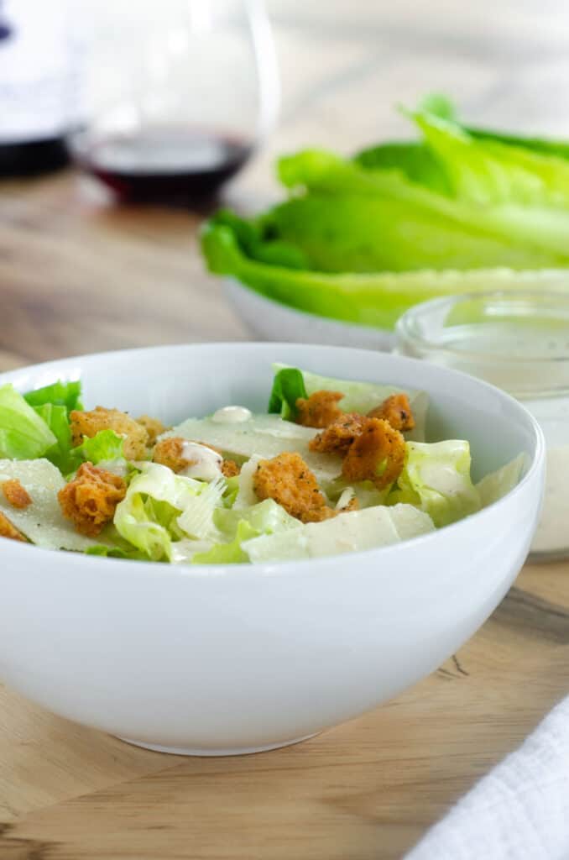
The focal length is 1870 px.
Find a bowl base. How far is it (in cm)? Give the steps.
Location: (215, 751)
Edge pixels: (118, 739), (316, 733)
Size in pixels = √((316 - 118)² + (739 - 733)²) = 198 px
Real size ≈ 5.1 cm
Depth = focal length · real size / size in pixels = 1870 · 5.1 / 198 = 48.2 cm
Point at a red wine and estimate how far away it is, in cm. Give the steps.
Location: (167, 164)
Edge pixels: (84, 167), (247, 158)
Size in pixels = √((247 - 84)² + (167 - 158)²) = 163 px
Real size ≈ 8.4 cm
Depth = focal length · real size / size in pixels = 1870 · 8.4 / 163 = 96.4 cm
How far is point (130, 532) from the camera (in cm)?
47.5
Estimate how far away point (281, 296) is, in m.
0.72
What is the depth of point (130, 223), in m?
0.95
